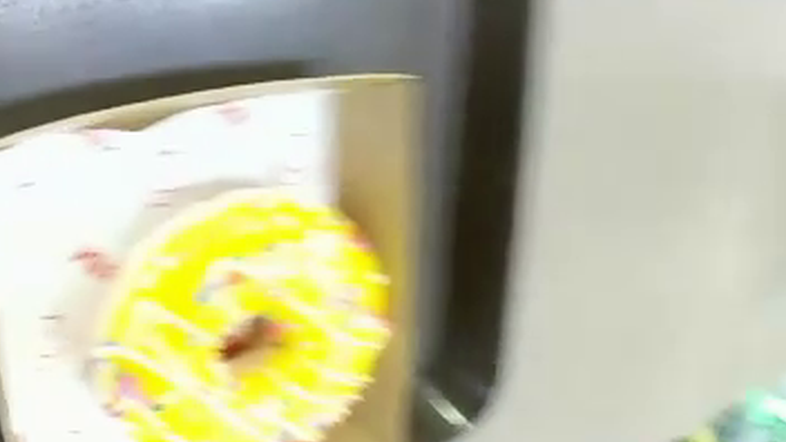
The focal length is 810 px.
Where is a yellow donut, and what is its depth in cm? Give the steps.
Pixel: (244, 331)
Edge pixels: (135, 438), (349, 223)
Size in the image = sqrt((349 - 135)^2 + (438 - 223)^2) = 303 px
Physical size ≈ 9.3 cm
Depth = focal length * physical size / size in the image = 810 * 9.3 / 303 = 24.9 cm
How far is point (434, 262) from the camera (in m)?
0.324
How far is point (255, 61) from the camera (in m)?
0.254
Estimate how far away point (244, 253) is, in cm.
23.2
